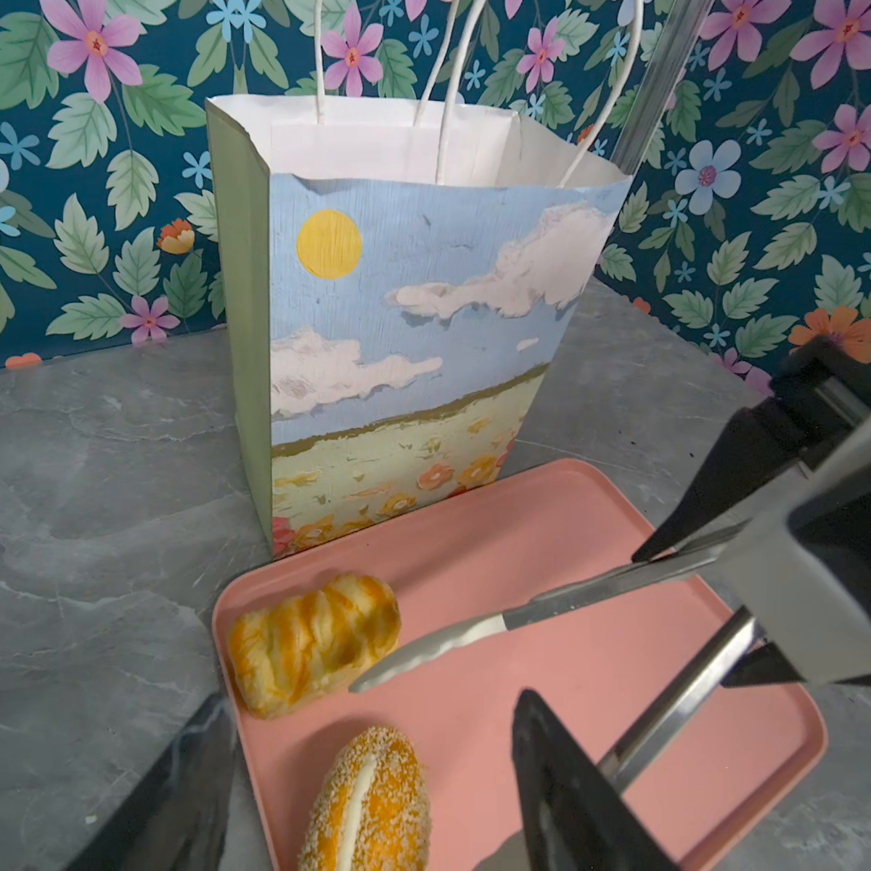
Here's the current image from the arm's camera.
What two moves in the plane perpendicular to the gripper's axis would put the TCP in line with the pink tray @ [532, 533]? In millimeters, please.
To center the pink tray @ [532, 533] on the tool axis, the gripper moves 143 millimeters to the right and 176 millimeters down.
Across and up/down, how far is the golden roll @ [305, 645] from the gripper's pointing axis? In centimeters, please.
Go 4.1 centimeters to the left and 15.3 centimeters down.
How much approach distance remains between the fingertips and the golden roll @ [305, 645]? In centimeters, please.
The golden roll @ [305, 645] is 15.4 centimeters ahead.
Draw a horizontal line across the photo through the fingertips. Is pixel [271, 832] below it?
Yes.
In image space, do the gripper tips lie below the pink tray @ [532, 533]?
Yes.
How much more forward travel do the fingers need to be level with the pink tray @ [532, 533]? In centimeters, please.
Approximately 28.8 centimeters.
